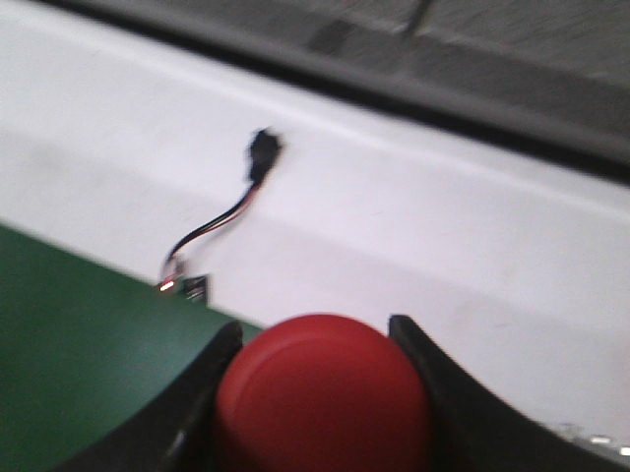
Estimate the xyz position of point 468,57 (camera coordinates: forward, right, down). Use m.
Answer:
(0.267, 0.085, -0.092)

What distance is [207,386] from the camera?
0.271ft

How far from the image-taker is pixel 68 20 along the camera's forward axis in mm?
427

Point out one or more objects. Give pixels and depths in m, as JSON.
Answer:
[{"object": "connector", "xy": [222, 222], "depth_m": 0.336}, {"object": "red cap", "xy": [321, 403], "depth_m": 0.081}]

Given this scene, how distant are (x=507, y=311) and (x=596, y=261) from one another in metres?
0.065

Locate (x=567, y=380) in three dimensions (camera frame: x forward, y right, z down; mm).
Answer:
(284, 148, 90)

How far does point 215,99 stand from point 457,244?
21.3 cm

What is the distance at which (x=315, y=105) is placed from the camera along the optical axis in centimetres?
36.9

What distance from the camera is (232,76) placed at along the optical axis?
387mm

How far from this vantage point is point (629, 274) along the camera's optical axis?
0.992 ft

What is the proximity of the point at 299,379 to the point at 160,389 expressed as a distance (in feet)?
0.592

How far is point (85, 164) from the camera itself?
0.371 meters

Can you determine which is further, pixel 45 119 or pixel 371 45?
pixel 45 119

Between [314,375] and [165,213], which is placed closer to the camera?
[314,375]

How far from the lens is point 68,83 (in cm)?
40.2

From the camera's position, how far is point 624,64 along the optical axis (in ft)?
0.810

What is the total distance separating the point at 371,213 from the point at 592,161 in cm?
15.2

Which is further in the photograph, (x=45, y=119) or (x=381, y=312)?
(x=45, y=119)
